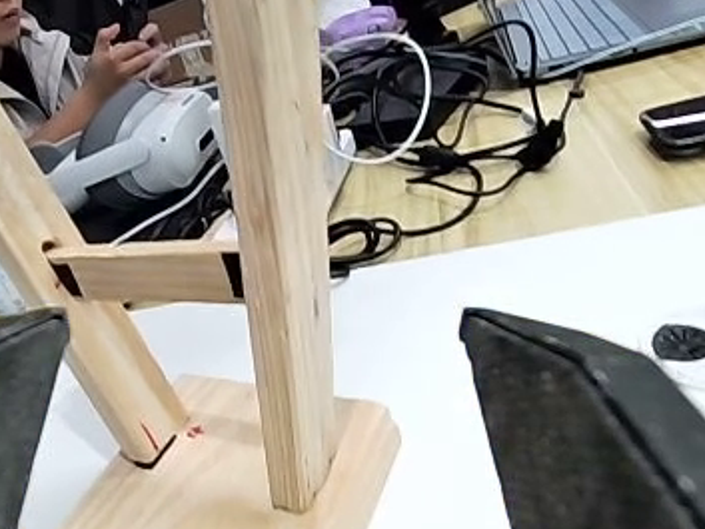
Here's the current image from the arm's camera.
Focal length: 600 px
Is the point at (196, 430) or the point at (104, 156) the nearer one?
the point at (196, 430)
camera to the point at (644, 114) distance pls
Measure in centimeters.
Estimated at 53.2cm.
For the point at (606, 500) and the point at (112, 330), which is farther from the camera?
I think the point at (112, 330).
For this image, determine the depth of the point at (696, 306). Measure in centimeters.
Maybe 34.7cm.
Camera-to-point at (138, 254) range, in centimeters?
Close to 24.2cm.
